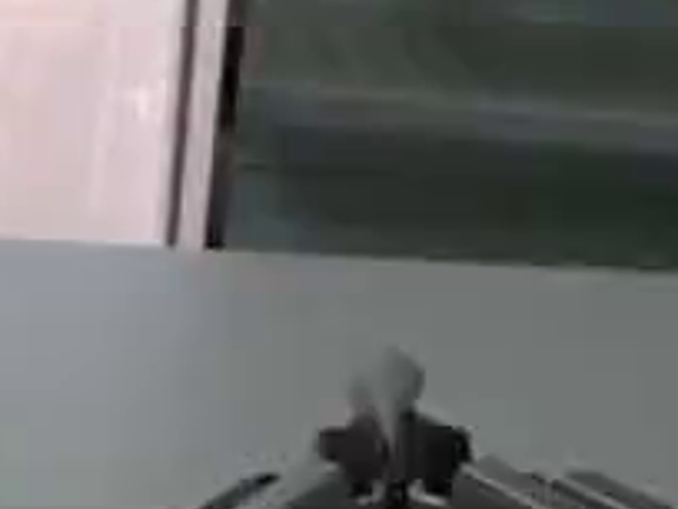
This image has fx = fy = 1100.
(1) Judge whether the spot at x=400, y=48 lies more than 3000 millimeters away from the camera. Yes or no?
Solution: No.
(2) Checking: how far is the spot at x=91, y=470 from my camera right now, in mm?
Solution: ~371 millimeters.
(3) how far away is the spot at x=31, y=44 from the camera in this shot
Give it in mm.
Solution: ~1589 millimeters.
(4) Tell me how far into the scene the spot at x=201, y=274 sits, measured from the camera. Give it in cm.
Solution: ~51.5 centimeters.
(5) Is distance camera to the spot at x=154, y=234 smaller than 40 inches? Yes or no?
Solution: No.
